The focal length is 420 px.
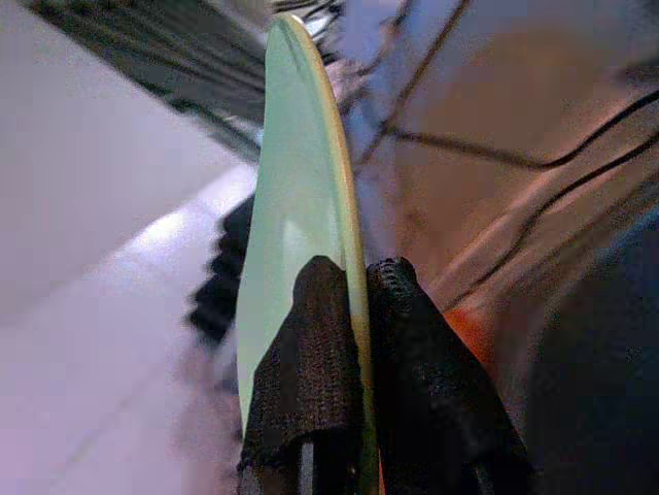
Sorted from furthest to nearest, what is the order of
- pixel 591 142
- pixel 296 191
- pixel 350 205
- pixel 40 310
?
1. pixel 40 310
2. pixel 591 142
3. pixel 296 191
4. pixel 350 205

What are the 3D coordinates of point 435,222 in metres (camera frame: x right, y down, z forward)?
(0.119, -0.019, 0.451)

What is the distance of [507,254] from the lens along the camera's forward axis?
0.430 metres

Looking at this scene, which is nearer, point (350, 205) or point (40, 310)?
point (350, 205)

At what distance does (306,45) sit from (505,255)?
0.386 meters

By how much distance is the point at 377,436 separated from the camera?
0.225 feet

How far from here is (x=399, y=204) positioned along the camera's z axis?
45.1 cm

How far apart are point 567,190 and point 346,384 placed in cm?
38.6

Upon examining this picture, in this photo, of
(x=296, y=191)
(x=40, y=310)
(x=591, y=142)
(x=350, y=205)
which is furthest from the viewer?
(x=40, y=310)

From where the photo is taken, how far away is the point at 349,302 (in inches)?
3.01

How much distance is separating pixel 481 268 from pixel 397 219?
106mm

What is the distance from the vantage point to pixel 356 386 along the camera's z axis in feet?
0.205

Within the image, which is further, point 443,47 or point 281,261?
point 443,47

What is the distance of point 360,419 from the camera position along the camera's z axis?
0.061 meters

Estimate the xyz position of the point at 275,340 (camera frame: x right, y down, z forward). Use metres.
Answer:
(-0.009, 0.017, 0.070)

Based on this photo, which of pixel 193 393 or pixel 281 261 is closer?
pixel 281 261

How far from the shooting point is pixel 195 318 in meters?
0.805

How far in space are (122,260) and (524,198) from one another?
84.4cm

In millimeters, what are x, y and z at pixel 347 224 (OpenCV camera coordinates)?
(4, -3, 83)

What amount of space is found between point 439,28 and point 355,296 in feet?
1.121

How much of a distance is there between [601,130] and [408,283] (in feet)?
1.143

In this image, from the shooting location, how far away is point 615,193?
331 mm

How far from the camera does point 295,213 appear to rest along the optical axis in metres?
0.170
